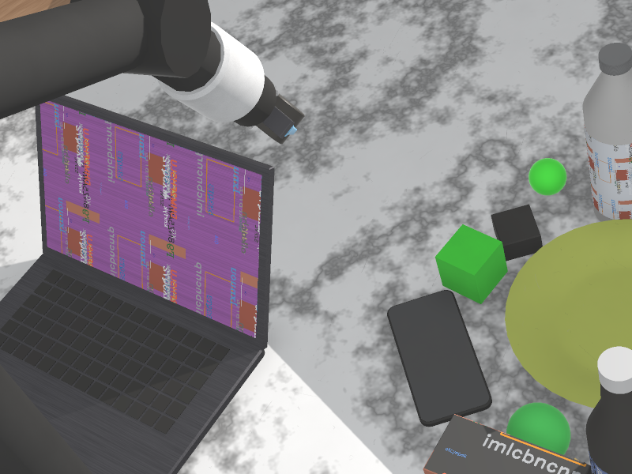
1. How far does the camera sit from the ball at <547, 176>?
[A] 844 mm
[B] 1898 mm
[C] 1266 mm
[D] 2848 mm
C
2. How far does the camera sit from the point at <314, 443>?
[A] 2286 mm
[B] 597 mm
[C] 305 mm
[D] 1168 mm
D
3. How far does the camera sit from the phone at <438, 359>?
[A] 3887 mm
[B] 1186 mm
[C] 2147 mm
B
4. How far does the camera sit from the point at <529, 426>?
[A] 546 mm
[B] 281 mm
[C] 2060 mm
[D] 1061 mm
D
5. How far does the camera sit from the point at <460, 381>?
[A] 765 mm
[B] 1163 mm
B
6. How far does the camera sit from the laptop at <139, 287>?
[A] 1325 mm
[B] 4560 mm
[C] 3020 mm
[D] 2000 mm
A
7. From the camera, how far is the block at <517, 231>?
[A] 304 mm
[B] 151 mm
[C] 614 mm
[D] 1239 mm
D
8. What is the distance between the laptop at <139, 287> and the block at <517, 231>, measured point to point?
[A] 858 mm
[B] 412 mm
B
